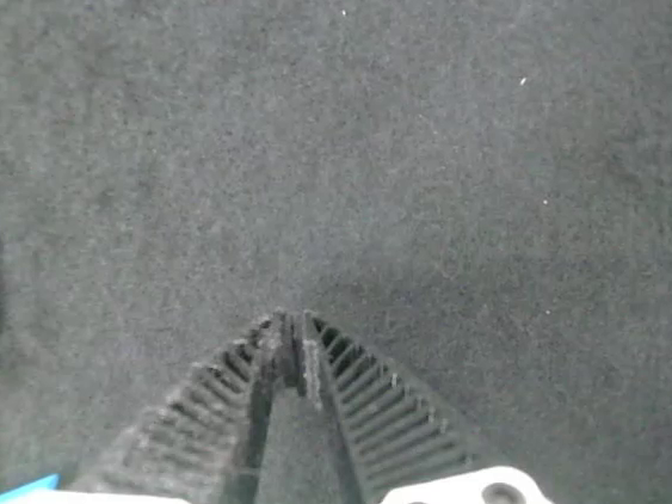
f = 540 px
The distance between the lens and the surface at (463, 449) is 0.086 meters.
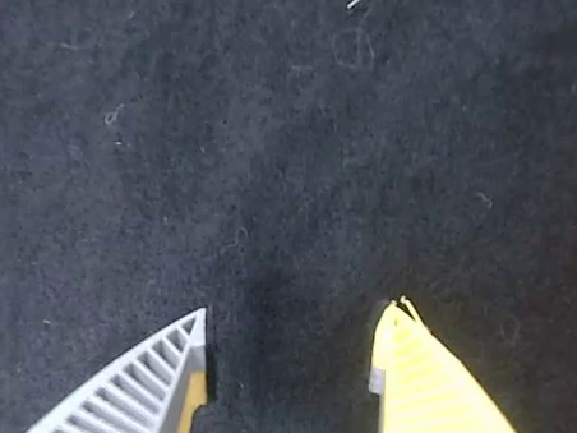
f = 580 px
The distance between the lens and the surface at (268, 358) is 0.139 meters.
